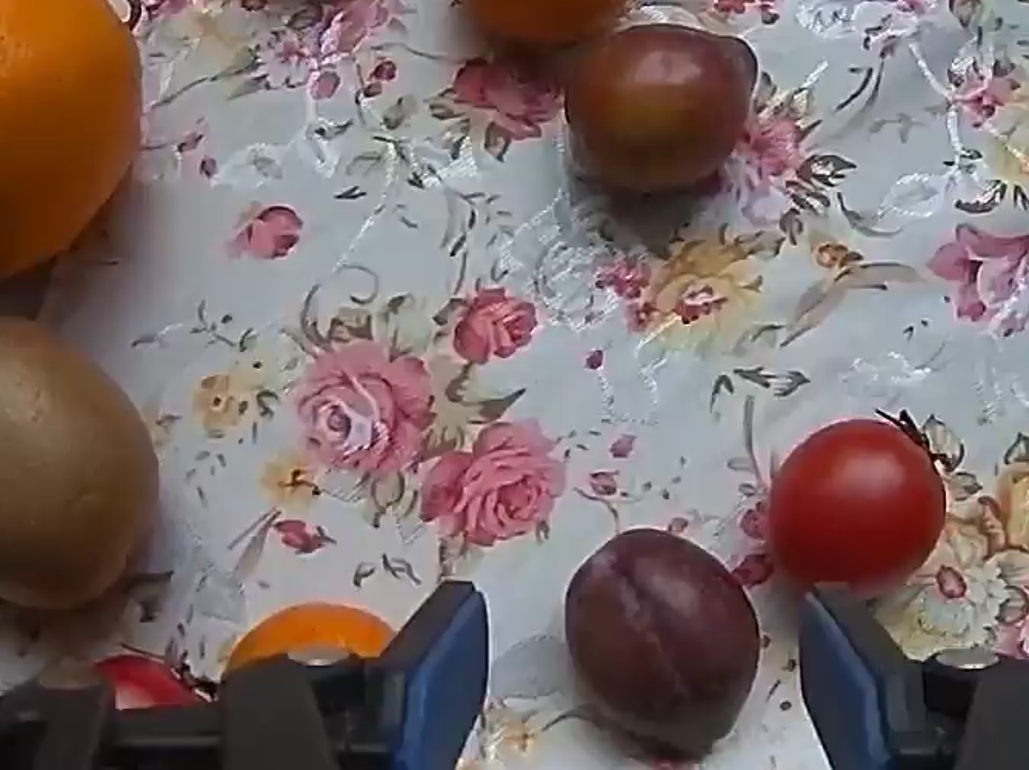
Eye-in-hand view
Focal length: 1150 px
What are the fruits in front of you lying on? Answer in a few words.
a floral tablecloth
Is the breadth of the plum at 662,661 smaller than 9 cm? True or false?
true
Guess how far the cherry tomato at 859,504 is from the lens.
20.5 cm.
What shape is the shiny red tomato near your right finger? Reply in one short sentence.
The tomato is round, almost like a ball.
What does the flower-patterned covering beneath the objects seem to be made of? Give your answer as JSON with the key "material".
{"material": "fabric"}
